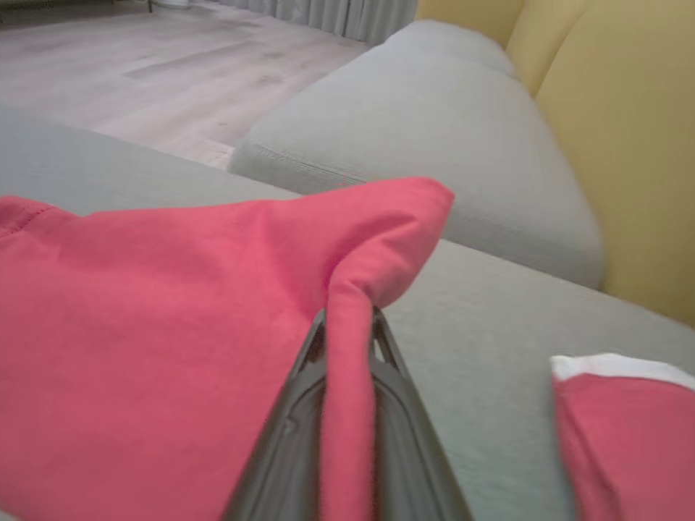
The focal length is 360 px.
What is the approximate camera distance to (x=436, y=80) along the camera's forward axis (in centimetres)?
86.5

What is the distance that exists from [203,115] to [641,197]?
1340 millimetres

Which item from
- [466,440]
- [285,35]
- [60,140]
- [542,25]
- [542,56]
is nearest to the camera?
[466,440]

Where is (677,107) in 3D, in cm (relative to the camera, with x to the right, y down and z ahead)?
(46.6, -21.7, 50.5)

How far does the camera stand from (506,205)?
478mm

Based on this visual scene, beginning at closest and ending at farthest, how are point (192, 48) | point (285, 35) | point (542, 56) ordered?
1. point (542, 56)
2. point (192, 48)
3. point (285, 35)

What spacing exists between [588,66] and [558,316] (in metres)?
0.913

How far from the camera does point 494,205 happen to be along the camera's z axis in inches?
18.69

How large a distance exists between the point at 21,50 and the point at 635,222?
2241mm

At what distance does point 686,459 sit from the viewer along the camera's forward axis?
0.146 m

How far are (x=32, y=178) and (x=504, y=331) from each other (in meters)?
0.363

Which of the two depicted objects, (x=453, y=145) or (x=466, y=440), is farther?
(x=453, y=145)

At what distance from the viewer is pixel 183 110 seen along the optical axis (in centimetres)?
134.8

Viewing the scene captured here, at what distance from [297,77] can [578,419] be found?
209.6cm

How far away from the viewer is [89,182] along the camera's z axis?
10.77 inches

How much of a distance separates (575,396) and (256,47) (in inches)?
103.26

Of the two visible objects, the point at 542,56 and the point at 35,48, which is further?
the point at 35,48

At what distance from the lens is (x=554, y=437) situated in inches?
7.25

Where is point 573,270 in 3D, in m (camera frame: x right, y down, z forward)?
(0.299, 0.013, 0.473)

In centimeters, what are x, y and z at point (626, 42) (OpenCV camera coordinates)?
(57.1, -44.7, 74.3)

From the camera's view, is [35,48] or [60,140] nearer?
[60,140]

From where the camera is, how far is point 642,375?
179mm

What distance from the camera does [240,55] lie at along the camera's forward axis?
81.53 inches
